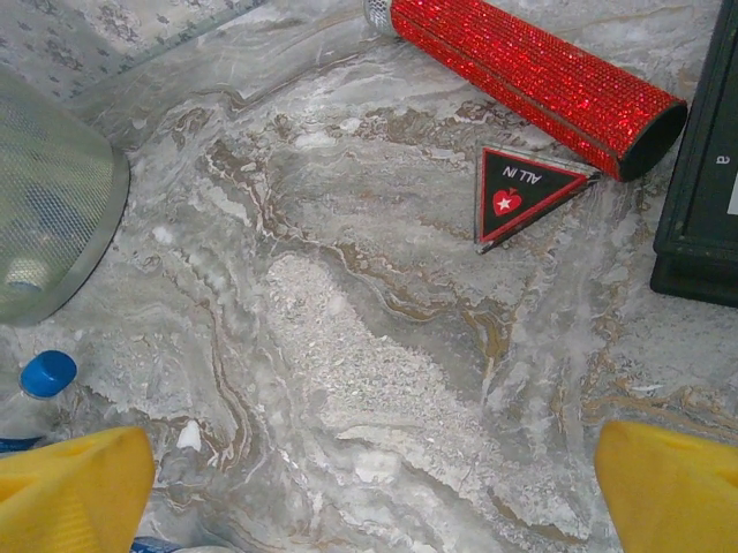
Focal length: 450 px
Q: The surface at 309,319 closer than the surface at 153,133? (Y/N)
A: Y
Q: closer to camera: the surface at 588,530 or the surface at 462,316? Use a full sentence.
A: The surface at 588,530 and the surface at 462,316 differ in depth, and the closer of them is the surface at 588,530.
Q: Quick one: depth of the surface at 533,499? Use a full sentence.
A: Seen from the camera, the surface at 533,499 lies at a depth of 18.2 cm.
